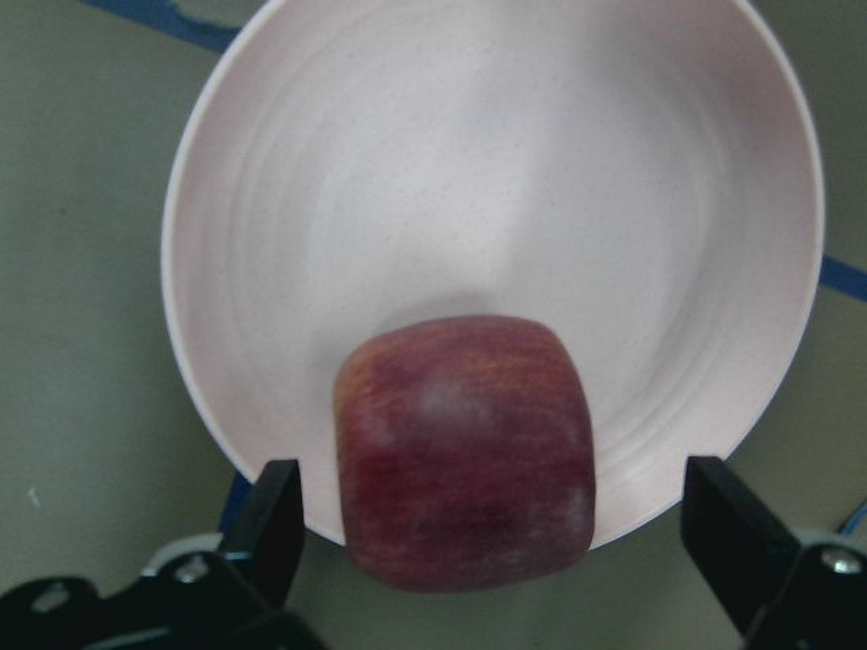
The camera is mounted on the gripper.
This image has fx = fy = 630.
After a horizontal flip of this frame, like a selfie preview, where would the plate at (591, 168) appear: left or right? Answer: left
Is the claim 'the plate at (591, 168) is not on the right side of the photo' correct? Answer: no
